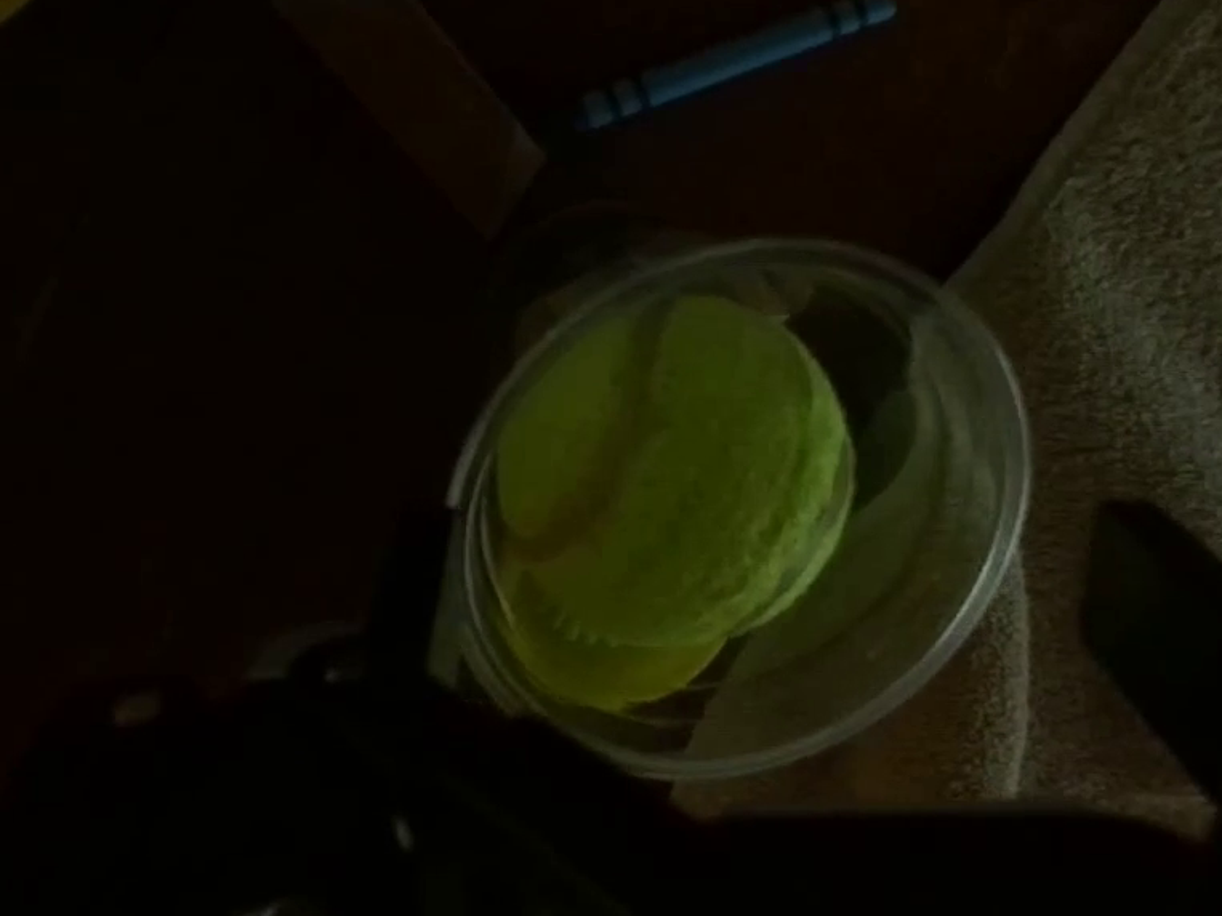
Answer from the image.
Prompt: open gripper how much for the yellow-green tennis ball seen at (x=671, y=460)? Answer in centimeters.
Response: 5.7cm

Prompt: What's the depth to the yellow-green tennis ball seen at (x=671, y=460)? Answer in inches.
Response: Close to 7.2in.

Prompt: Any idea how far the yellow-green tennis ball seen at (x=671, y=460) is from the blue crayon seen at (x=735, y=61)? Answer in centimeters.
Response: Just about 11.6cm.

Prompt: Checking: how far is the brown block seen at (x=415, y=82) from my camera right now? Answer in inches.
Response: It's roughly 9.2in from the lens.

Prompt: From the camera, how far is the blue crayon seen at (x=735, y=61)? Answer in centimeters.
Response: I'd say 26.1cm.

